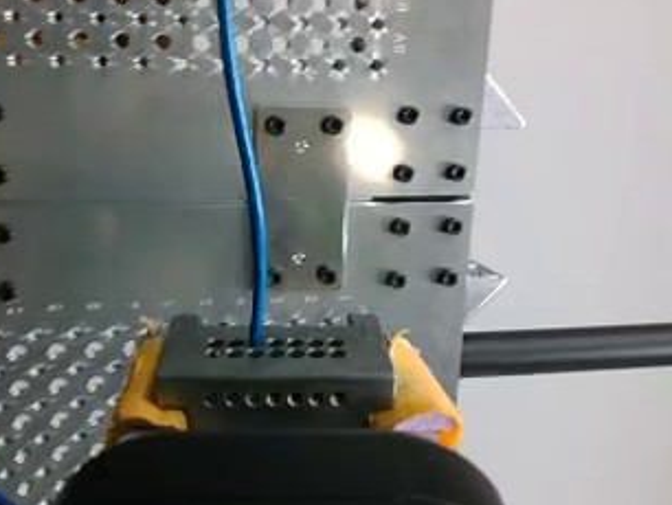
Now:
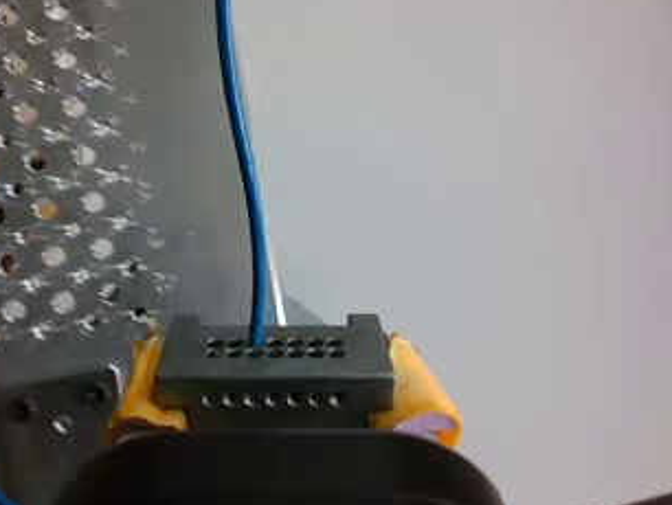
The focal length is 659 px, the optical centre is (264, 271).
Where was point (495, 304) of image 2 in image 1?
[649, 122]
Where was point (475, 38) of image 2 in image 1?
out of view
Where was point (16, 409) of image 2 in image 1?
[267, 126]
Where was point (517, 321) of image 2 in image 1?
[662, 141]
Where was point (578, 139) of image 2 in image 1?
out of view
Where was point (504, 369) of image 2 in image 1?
[640, 182]
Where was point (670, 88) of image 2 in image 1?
out of view
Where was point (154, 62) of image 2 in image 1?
out of view
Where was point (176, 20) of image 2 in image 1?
out of view
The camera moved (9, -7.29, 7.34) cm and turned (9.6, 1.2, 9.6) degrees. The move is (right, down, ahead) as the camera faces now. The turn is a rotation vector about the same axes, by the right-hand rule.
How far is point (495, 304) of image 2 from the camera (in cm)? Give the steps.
Same point in image 1: (649, 122)
Lens distortion: small
Corrected for the turn = (649, 122) rotated by (-9.6, -1.2, -9.6) degrees = (600, 178)
Disparity in y = 178 − 304 = -126 px
Pixels from centre = 178 − 271 = -93 px
Depth = (focal length × move down − pixels from centre × move ahead) ÷ disparity = (659 × (-7.29) − (-93) × 7.34) ÷ (-126) = (-4804.11 − (-682.62)) ÷ (-126) = -4121.49 ÷ (-126) = 32.7 cm
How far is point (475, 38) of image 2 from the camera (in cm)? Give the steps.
Same point in image 1: out of view, so can't triangulate
Estimated depth ≈ 31.6 cm
